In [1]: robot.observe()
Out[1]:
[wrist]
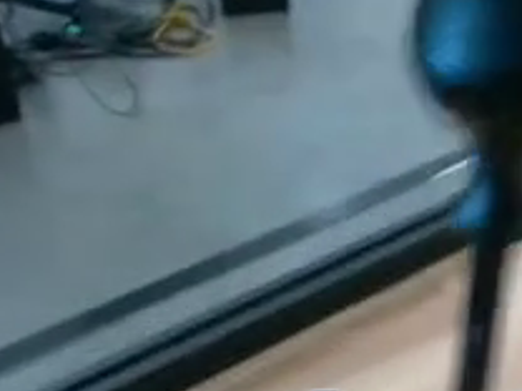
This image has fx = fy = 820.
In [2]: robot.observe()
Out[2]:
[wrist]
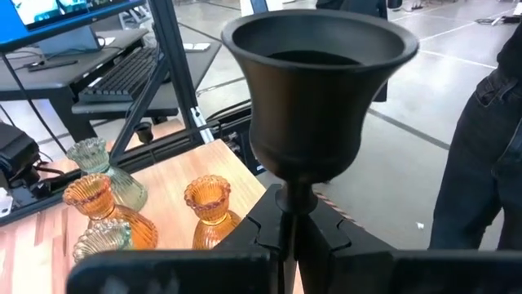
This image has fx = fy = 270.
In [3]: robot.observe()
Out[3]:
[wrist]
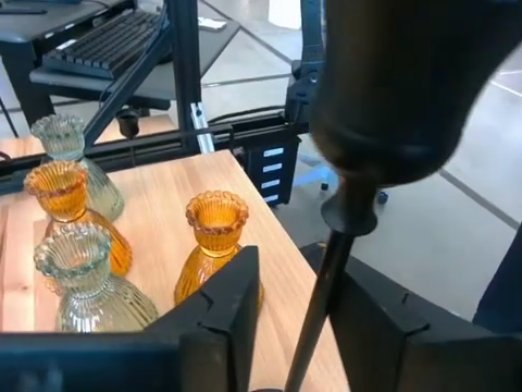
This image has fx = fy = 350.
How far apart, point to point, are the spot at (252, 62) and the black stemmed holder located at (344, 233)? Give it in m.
3.21
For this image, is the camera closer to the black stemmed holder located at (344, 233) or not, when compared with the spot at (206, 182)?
yes
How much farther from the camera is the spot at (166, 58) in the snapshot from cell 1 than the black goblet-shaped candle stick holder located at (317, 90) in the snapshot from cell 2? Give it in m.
2.92
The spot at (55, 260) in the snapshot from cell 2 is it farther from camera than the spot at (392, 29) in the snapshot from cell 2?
yes
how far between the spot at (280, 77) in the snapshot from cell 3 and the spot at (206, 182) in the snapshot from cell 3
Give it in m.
2.67
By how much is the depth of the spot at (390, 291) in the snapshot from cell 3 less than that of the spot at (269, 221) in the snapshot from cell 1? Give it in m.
1.97
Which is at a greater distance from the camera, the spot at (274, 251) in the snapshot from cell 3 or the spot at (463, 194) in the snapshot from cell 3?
spot at (463, 194) in the snapshot from cell 3
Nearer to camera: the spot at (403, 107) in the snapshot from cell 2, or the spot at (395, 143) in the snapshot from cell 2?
spot at (395, 143) in the snapshot from cell 2
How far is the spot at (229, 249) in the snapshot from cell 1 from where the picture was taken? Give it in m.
1.94
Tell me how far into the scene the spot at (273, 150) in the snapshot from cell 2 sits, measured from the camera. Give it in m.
0.07
